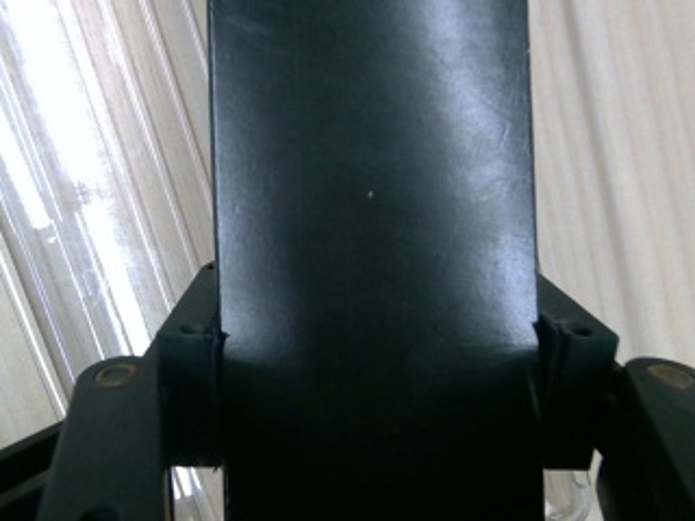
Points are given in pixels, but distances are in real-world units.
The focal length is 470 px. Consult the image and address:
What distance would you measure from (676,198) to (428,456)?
141mm

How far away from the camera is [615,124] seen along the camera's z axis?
0.156 m

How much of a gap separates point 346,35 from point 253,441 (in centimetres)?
6.5

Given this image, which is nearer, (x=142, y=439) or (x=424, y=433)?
(x=142, y=439)

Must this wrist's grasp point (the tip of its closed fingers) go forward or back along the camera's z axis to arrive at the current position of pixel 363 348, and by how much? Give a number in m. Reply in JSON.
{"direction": "back", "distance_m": 0.039}

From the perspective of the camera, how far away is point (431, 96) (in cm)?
7.4

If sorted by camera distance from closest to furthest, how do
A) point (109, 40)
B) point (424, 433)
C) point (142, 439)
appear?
point (142, 439), point (424, 433), point (109, 40)

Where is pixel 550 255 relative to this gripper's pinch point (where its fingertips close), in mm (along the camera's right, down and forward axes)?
(63, -8, 44)

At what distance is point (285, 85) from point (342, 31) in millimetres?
12

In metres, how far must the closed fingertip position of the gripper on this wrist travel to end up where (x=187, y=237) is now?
0.057

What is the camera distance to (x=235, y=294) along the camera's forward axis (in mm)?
73

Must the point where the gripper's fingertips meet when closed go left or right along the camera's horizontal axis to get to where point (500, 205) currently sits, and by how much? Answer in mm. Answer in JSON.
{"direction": "right", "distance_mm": 22}

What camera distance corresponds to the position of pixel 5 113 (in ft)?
0.411

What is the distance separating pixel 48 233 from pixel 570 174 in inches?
6.32

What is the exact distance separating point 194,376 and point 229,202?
27mm

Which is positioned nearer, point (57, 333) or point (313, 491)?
point (313, 491)

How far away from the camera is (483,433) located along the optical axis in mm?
75

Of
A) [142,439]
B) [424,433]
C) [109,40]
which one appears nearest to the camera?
[142,439]

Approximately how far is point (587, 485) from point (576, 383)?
0.120m

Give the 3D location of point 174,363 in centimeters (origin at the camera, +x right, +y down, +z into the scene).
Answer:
(-2.7, 1.6, 7.1)

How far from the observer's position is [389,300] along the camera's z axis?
0.074 metres

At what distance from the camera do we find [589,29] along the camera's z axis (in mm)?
152

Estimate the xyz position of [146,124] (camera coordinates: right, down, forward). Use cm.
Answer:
(-5.8, -3.9, 13.2)

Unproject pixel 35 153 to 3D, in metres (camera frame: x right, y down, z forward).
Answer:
(-0.088, -0.030, 0.128)

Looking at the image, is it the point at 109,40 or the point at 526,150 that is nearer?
the point at 526,150

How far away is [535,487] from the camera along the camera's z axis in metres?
0.076

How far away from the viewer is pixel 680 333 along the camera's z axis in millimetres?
168
